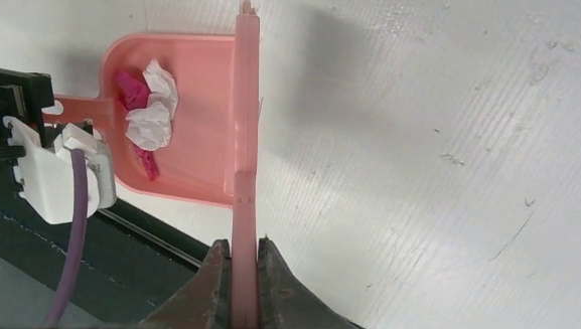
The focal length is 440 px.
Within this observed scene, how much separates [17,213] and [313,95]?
38.0cm

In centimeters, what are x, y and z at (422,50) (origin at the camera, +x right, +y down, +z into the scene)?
(9.2, -7.9, 32.1)

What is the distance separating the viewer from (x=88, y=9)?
1.277ft

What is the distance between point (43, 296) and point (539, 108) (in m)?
0.548

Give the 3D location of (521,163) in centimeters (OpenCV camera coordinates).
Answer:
(16.1, 0.0, 32.0)

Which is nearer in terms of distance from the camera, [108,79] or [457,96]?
[457,96]

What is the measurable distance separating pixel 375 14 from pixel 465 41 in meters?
0.064

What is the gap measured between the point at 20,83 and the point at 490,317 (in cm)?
38.9

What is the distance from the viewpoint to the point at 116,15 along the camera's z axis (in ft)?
1.255

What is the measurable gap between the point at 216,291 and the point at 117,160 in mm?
345

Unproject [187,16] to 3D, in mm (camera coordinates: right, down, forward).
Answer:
(-86, -123, 364)

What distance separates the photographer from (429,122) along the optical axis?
33.1 cm

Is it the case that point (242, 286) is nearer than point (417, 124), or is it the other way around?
point (242, 286)

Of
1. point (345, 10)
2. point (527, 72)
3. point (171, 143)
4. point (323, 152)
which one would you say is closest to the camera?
point (527, 72)

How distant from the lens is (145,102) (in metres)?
0.382

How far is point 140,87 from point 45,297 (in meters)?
0.314

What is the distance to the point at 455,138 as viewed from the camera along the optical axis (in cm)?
32.8

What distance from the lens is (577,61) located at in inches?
11.73

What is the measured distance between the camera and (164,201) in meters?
0.415

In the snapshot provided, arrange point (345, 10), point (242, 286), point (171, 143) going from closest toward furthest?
1. point (242, 286)
2. point (345, 10)
3. point (171, 143)

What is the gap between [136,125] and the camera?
381 mm

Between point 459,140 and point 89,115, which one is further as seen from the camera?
point 89,115

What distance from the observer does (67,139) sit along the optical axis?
0.841ft
